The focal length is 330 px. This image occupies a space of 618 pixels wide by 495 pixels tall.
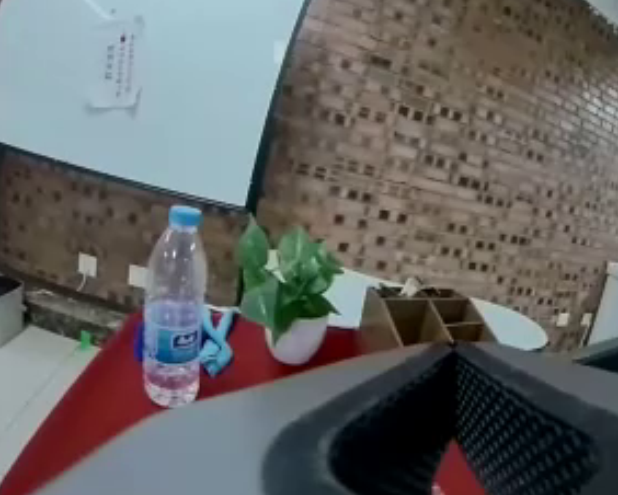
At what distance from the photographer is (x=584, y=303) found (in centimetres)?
173.3

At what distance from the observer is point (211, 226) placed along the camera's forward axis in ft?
5.04

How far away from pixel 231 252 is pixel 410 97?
108.0 cm

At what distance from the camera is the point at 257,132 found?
3.702 ft

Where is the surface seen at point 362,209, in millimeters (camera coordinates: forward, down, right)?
(1520, -173, 238)

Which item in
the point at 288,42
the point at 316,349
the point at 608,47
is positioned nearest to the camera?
the point at 316,349

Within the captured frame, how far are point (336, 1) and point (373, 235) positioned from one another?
1.11m

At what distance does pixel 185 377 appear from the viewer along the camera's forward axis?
1.332 feet

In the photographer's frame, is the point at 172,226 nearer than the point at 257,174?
Yes

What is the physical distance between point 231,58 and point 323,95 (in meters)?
0.47

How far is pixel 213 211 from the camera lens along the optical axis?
4.978 ft

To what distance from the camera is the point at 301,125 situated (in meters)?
1.42

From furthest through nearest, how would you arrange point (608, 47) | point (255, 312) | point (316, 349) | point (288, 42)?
point (608, 47), point (288, 42), point (316, 349), point (255, 312)

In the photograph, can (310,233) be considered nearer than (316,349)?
No

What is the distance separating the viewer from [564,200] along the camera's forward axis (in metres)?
1.53

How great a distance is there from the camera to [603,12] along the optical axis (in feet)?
3.86

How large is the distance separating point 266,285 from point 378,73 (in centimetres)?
127.7

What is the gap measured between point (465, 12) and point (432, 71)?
0.40 metres

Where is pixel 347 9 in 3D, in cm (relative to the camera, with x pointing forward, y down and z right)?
(129.0, -106.3, 9.6)

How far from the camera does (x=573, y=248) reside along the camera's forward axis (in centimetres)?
162.0

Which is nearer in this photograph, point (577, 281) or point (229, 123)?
point (229, 123)

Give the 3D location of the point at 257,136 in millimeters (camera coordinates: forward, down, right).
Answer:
(1132, -363, -186)

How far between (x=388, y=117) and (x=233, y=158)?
723mm
